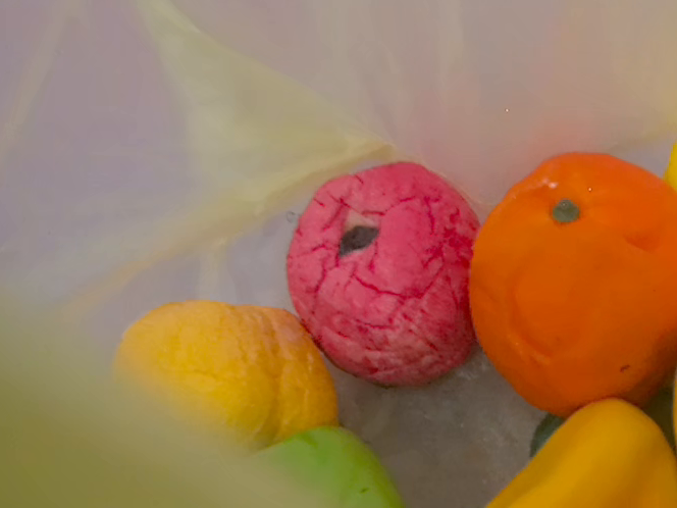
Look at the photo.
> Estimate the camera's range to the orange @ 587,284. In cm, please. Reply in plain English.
17.9cm.
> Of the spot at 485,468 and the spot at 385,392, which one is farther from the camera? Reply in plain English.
It's the spot at 385,392.
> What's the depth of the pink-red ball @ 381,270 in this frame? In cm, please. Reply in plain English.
Roughly 21.4cm.
